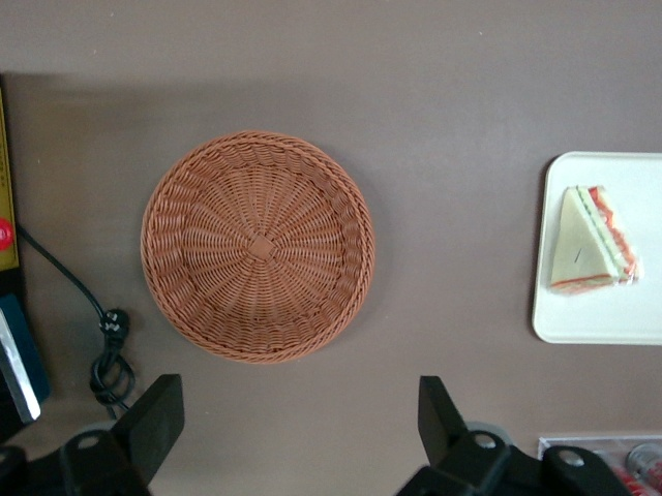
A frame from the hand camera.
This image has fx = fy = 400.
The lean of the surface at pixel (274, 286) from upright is 88°.
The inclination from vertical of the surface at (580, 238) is 1°.
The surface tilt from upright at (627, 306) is 89°.
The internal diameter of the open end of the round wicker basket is 0.276 m.
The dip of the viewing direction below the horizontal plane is 83°.
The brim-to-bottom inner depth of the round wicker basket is 0.046 m.
